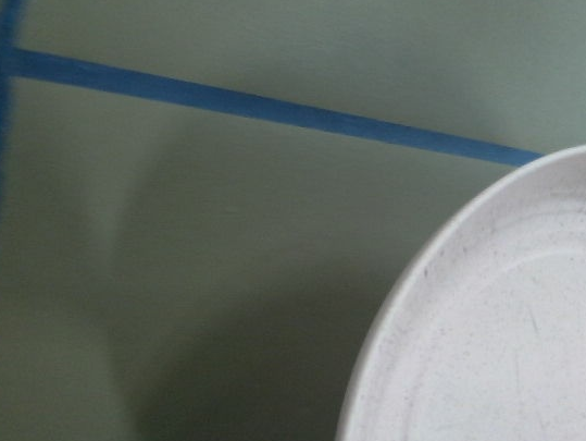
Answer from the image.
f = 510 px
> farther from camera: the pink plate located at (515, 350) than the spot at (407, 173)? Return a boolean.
false
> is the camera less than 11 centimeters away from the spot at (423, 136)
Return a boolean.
false
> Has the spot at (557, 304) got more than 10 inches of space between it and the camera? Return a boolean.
false
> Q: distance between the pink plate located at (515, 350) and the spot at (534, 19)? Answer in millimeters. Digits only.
190
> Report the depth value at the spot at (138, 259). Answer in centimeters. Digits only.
20.1
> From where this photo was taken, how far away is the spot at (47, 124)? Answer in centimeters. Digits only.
18.7
